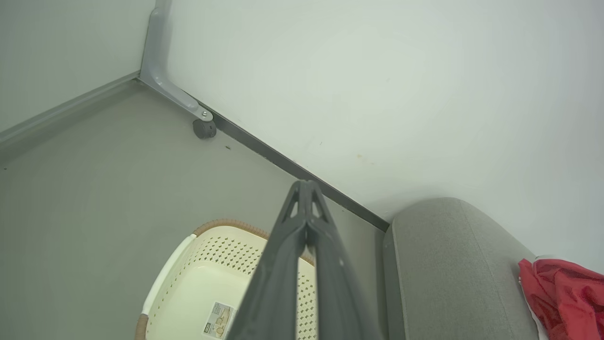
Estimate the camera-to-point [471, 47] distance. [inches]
19 inches.
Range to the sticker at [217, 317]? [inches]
18 inches.
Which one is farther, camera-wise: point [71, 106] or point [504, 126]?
Point [504, 126].
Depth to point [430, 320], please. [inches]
20 inches.
